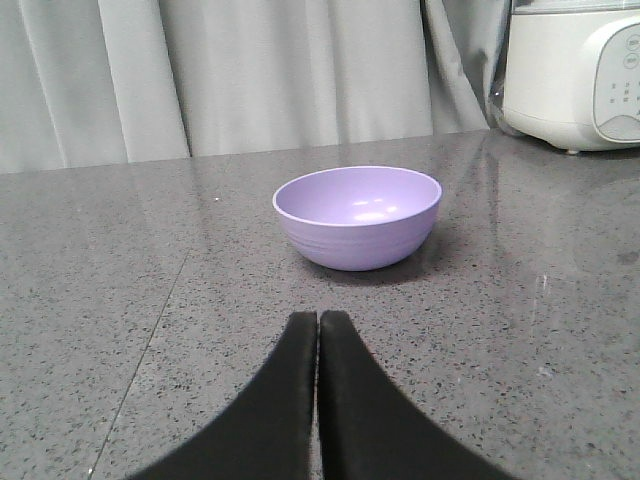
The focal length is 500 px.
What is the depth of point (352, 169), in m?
0.452
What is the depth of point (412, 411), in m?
0.077
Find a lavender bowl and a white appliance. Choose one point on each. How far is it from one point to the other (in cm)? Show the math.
Lavender bowl: pixel (334, 204), depth: about 44.8 cm
White appliance: pixel (572, 75), depth: about 57.0 cm
Gap across the image: about 31.2 cm
Depth gap = 57.0 - 44.8 = 12.2 cm
Straight-line distance = sqrt(gap across the image^2 + depth gap^2) = sqrt(31.2^2 + 12.2^2) = 33.5 cm
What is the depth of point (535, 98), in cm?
63.0
